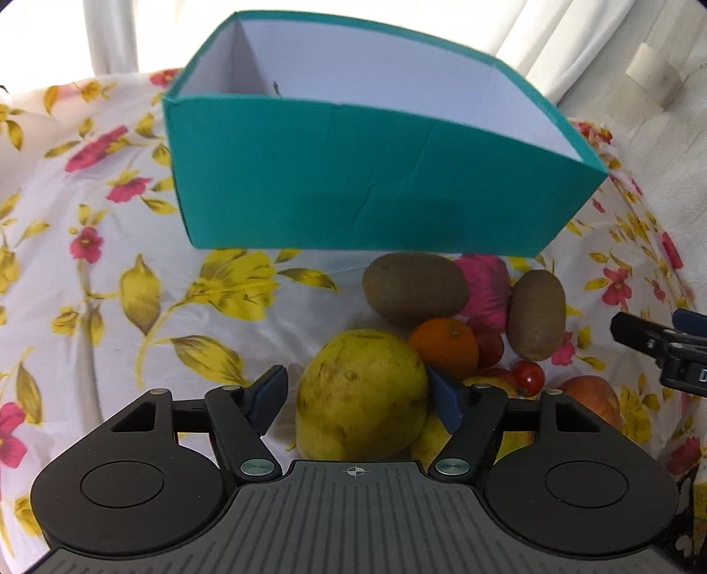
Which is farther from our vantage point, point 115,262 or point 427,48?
point 427,48

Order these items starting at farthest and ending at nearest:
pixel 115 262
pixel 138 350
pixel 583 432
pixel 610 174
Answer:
pixel 610 174
pixel 115 262
pixel 138 350
pixel 583 432

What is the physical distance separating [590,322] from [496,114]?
236 mm

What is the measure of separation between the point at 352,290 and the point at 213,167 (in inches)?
4.41

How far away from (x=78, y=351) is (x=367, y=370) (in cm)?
17.1

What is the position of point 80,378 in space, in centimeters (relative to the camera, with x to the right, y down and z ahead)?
(-15.8, 5.0, 13.7)

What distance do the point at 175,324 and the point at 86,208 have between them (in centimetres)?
13.6

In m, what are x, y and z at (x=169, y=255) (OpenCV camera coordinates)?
(-0.121, -0.023, 0.192)

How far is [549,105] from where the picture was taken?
0.755ft

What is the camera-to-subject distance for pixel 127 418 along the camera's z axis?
0.071 m

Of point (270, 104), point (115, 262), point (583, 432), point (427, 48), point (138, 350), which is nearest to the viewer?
point (583, 432)

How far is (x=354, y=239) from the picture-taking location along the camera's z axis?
0.214m

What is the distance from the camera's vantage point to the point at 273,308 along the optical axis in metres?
0.191

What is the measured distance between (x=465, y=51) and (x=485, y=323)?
0.932ft

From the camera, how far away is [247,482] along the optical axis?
5.7 cm

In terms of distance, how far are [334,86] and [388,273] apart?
0.242 metres

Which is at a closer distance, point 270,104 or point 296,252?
point 270,104

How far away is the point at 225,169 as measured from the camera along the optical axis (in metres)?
0.149

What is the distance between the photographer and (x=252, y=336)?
180 mm

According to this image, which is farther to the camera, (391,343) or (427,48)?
(427,48)

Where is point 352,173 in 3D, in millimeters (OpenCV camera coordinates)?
(-1, -61, 164)

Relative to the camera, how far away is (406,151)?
15.4 cm

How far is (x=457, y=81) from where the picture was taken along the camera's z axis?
0.303 meters
